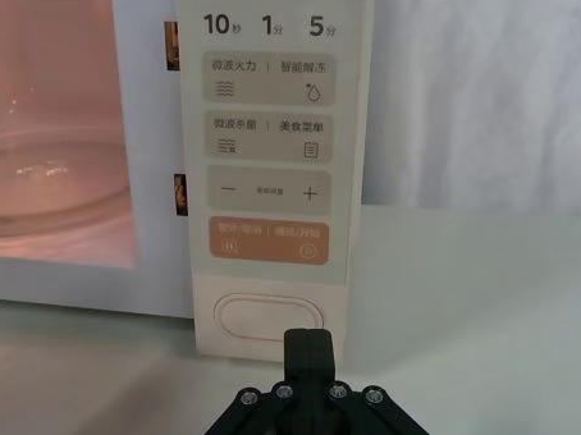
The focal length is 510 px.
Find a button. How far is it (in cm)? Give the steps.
Position in the image: (255, 189)
Opposite edges: (208, 187), (329, 193)
Apparent span = sqrt((329 - 208)^2 + (193 - 187)^2) = 121 px
True span ≈ 5.8 cm
Depth = focal length * true span / apparent span = 510 * 5.8 / 121 = 24.4 cm
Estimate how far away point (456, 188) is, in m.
0.58
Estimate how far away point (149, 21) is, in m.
0.22
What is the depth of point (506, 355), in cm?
29.9
